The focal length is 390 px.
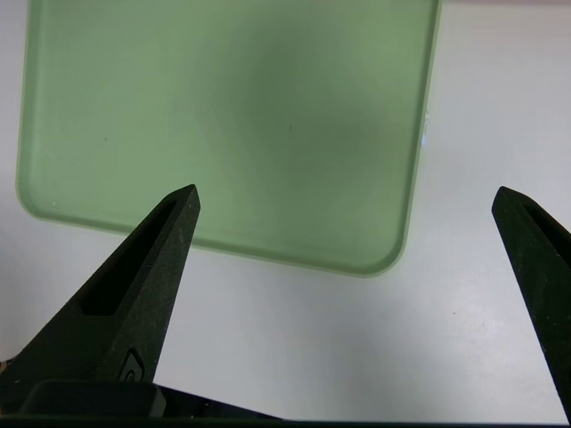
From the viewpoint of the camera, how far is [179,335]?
1.215ft

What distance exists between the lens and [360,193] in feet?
1.04

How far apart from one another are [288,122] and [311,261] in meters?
0.12

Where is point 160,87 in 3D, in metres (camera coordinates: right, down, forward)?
(-0.116, -0.117, 0.366)

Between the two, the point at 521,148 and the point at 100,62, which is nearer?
the point at 521,148

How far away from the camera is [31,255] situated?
0.42 metres

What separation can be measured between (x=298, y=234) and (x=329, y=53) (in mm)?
155

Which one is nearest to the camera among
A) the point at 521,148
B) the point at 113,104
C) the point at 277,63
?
the point at 521,148

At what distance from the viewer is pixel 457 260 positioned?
300mm

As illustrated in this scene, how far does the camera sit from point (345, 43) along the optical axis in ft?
1.04

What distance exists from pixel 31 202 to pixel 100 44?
0.570 ft

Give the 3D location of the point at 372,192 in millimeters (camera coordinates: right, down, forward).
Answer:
(72, -18, 316)

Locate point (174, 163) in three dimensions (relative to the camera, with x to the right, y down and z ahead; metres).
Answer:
(-0.102, -0.047, 0.365)

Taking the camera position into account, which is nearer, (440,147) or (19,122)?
(440,147)

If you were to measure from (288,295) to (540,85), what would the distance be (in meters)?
0.26

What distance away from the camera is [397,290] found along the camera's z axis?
1.029 feet

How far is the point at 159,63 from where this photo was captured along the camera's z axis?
36.6cm

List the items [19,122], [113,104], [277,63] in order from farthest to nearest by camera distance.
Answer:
1. [19,122]
2. [113,104]
3. [277,63]

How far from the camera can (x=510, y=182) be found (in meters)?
0.29

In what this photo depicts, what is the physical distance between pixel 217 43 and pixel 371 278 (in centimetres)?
24.7

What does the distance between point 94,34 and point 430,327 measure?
1.349 ft

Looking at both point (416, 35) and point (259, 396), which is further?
point (259, 396)

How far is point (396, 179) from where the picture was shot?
31.0cm
